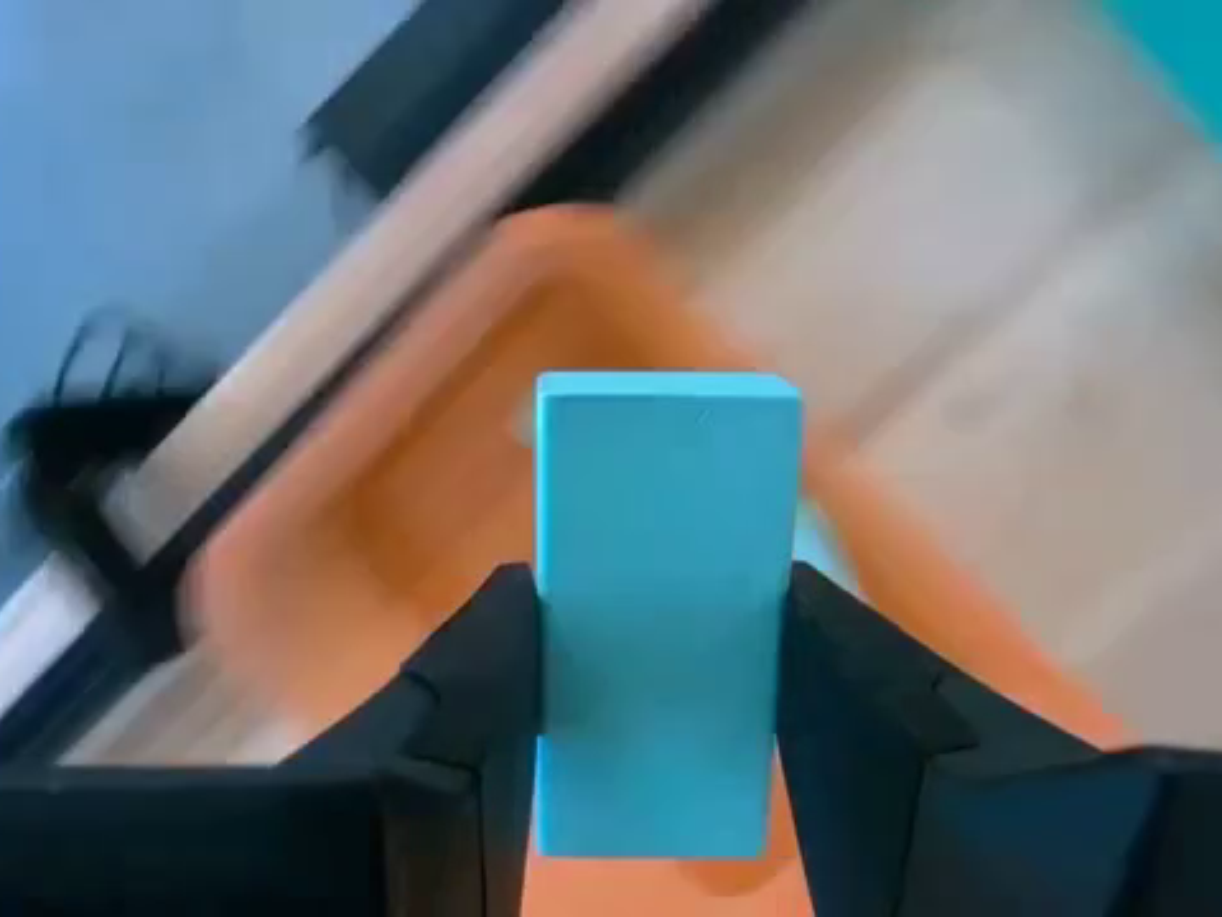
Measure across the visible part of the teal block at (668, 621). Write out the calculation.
Actual span ≈ 5.8 cm
Endpoints: (668, 373), (668, 857)
Span in the image = 857 - 373 = 484 px
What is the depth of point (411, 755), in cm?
6.0
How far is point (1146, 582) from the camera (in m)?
0.228
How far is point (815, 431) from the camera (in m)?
0.231
